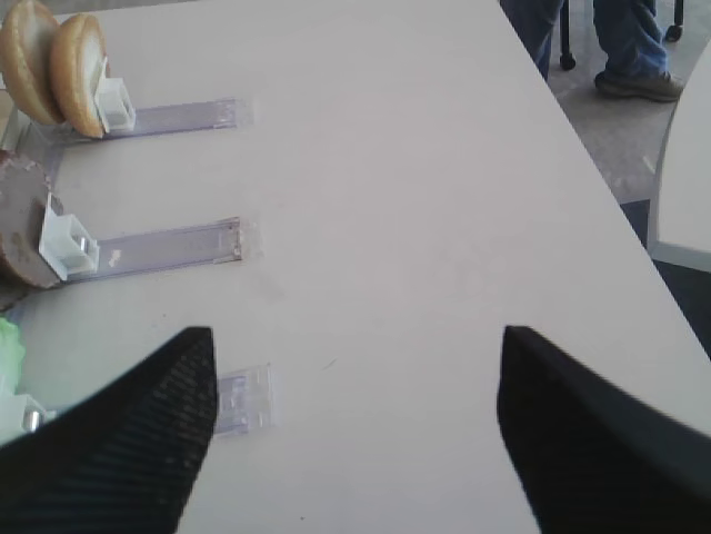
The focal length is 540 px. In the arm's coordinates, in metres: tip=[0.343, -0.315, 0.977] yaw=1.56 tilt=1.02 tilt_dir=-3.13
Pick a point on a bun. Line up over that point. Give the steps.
Bun: at (78, 56)
Going straight down, the gripper lands at: (371, 532)
Offset right in the picture ≈ -0.214 m
Offset up in the picture ≈ 0.311 m
Picture right, in the arm's axes = (cos(yaw), sin(yaw)) = (cos(1.56), sin(1.56)) = (0.011, 1.000)
Picture up, in the arm's axes = (-sin(yaw), cos(yaw)) = (-1.000, 0.011)
Move = offset right × picture right + offset up × picture up = -0.214 × (0.011, 1.000) + 0.311 × (-1.000, 0.011) = (-0.313, -0.211) m
Target = tip + move = (0.343, -0.315) + (-0.313, -0.211) = (0.030, -0.526) m
Distance to move = √((-0.313)² + (-0.211)²) = 0.377 m
Lined up already (within 0.02 m)? 0.377 ≥ 0.02, so no
